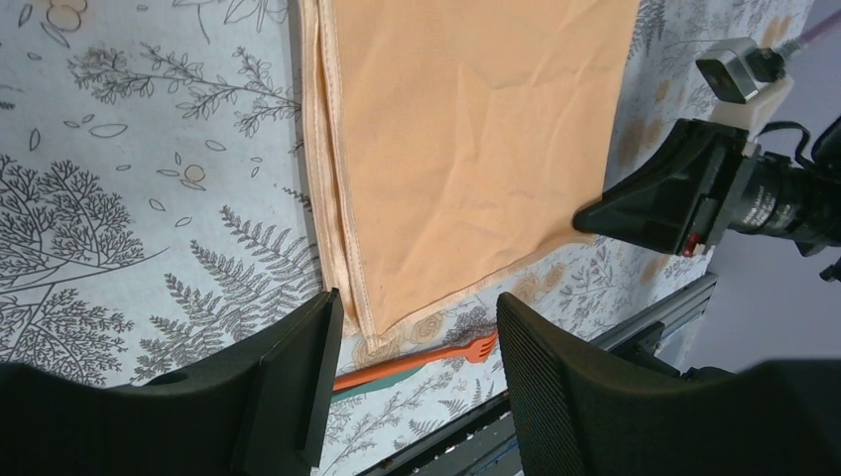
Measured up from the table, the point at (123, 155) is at 0.0 centimeters.
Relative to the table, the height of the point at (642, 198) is 4.7 centimeters.
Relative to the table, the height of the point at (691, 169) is 7.1 centimeters.
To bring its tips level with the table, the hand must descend 9.2 centimeters.
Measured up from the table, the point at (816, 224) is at 14.2 centimeters.
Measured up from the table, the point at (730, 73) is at 6.8 centimeters.
